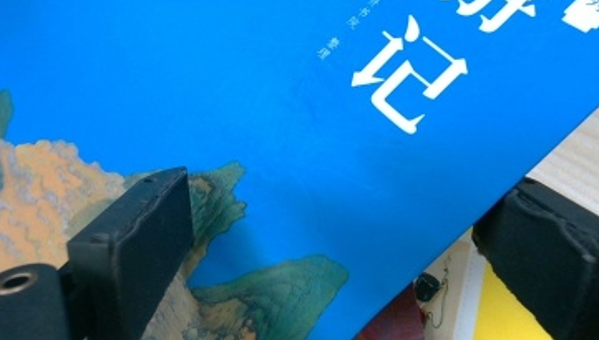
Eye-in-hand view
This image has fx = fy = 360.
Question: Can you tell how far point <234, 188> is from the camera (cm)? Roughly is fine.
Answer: 10

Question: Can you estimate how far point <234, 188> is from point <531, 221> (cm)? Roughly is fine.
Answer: 7

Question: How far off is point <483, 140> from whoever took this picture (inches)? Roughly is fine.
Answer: 3

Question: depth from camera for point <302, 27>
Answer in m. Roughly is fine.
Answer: 0.11

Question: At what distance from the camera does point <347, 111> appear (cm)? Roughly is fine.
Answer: 9

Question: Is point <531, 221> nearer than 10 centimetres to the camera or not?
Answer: Yes

